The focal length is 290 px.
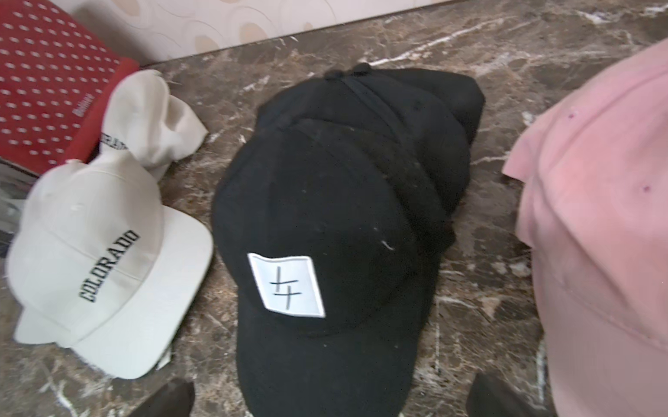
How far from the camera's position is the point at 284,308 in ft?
0.682

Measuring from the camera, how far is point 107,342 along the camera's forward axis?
31.2cm

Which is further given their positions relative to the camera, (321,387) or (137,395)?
(137,395)

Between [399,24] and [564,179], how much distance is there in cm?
30.9

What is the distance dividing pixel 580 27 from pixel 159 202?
51.0 cm

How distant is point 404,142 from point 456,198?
0.073 metres

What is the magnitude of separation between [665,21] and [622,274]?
26.9 centimetres

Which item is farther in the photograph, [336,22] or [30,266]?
[336,22]

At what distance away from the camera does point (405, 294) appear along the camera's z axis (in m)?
0.208

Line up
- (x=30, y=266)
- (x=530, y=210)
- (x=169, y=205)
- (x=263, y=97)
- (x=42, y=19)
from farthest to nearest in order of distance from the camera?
1. (x=42, y=19)
2. (x=263, y=97)
3. (x=169, y=205)
4. (x=30, y=266)
5. (x=530, y=210)

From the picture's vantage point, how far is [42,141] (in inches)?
18.17

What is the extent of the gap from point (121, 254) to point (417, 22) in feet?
1.433

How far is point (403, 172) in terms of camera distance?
18.6cm

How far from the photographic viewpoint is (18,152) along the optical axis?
17.38 inches

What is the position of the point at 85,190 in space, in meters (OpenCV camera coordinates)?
(-0.254, -0.017, 0.296)

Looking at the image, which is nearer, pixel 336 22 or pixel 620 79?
pixel 620 79

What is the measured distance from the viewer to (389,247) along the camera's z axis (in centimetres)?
18.3

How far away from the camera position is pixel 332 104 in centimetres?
21.6

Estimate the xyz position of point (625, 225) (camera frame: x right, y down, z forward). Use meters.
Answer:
(0.155, 0.009, 0.155)

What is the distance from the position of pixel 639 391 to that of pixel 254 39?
62.3 cm

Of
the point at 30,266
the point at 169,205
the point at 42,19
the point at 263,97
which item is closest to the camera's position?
the point at 30,266

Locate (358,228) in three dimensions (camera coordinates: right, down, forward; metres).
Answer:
(0.015, 0.012, 0.177)

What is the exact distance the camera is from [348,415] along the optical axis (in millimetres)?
200
